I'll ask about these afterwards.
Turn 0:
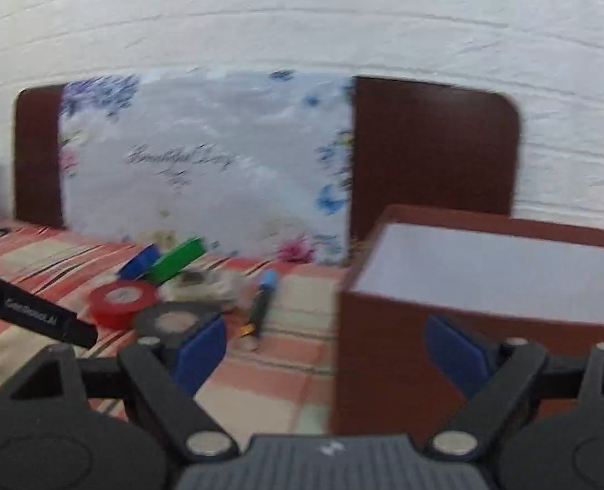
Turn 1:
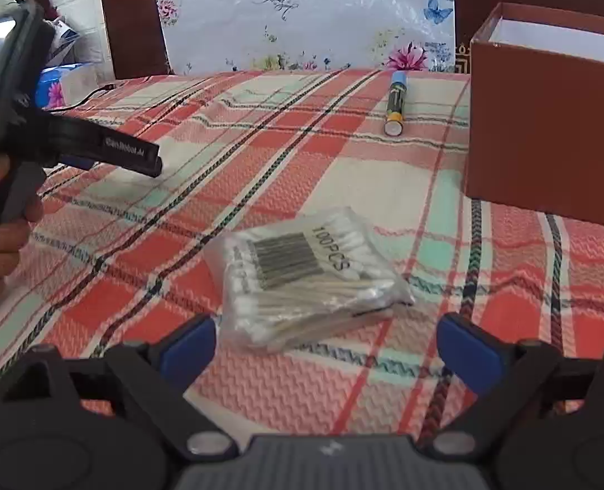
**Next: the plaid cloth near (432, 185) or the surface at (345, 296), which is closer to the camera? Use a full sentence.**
For the plaid cloth near (432, 185) versus the surface at (345, 296), closer to the camera is the surface at (345, 296).

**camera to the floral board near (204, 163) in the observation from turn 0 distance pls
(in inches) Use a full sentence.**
From the look of it, the floral board near (204, 163) in the observation from turn 0 is 20.4 inches from the camera.

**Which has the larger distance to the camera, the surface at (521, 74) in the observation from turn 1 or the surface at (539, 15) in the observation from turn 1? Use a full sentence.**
Of the surface at (521, 74) in the observation from turn 1 and the surface at (539, 15) in the observation from turn 1, the more distant from the viewpoint is the surface at (539, 15) in the observation from turn 1.

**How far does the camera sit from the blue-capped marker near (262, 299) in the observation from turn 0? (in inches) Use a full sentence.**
The blue-capped marker near (262, 299) in the observation from turn 0 has a depth from the camera of 14.8 inches.

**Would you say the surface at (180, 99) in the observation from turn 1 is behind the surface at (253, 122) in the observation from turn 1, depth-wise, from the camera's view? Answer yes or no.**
yes

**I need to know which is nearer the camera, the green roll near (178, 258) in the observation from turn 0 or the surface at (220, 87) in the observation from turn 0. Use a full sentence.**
Between the green roll near (178, 258) in the observation from turn 0 and the surface at (220, 87) in the observation from turn 0, the one that comes first in depth is the green roll near (178, 258) in the observation from turn 0.

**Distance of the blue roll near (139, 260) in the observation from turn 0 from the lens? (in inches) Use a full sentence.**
From where the picture was taken, the blue roll near (139, 260) in the observation from turn 0 is about 15.4 inches away.

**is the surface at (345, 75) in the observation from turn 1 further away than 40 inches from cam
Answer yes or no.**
no

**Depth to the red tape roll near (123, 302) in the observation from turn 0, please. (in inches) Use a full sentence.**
The range from the camera to the red tape roll near (123, 302) in the observation from turn 0 is 13.5 inches.

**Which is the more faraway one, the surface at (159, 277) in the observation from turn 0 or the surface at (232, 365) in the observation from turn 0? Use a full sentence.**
Given the surface at (159, 277) in the observation from turn 0 and the surface at (232, 365) in the observation from turn 0, the farther one from the lens is the surface at (159, 277) in the observation from turn 0.

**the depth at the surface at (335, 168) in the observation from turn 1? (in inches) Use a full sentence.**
The camera sees the surface at (335, 168) in the observation from turn 1 at a depth of 11.4 inches.

